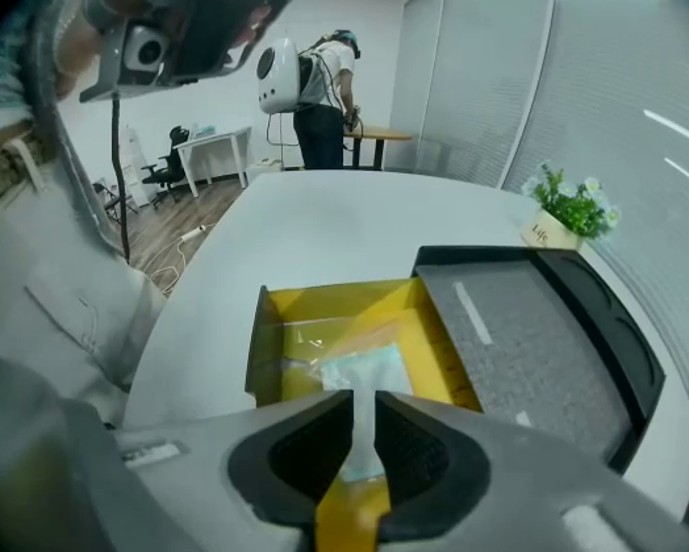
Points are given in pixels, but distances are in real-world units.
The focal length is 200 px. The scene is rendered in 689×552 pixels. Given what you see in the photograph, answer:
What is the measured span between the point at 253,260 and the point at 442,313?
23.5cm

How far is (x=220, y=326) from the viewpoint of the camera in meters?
0.185

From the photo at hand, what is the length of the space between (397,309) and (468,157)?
1.323m

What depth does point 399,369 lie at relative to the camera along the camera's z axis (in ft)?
0.485

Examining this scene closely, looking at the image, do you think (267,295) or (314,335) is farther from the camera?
(314,335)

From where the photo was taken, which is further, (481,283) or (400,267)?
(400,267)

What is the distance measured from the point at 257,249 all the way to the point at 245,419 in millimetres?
247

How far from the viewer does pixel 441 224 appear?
0.337m

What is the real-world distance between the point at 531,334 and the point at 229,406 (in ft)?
0.794

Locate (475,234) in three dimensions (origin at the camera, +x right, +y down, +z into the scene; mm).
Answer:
(241, -81, 320)

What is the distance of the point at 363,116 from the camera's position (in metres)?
2.287

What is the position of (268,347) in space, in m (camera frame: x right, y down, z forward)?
(-0.056, 0.052, 0.136)

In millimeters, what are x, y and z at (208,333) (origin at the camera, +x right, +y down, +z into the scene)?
(-139, 55, 178)

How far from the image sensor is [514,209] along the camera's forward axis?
0.450 metres

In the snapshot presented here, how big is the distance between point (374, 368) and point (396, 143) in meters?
2.719

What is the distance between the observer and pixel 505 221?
0.381 m

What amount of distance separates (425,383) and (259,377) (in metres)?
0.124

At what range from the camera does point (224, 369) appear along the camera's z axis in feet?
0.502

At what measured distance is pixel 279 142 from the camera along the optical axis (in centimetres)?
248.9

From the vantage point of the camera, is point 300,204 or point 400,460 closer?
point 400,460

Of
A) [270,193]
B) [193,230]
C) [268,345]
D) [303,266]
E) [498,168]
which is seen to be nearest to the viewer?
[268,345]

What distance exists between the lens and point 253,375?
0.103 meters

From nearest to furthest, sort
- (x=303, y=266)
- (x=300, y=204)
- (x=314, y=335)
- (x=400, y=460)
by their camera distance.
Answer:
(x=400, y=460) → (x=314, y=335) → (x=303, y=266) → (x=300, y=204)
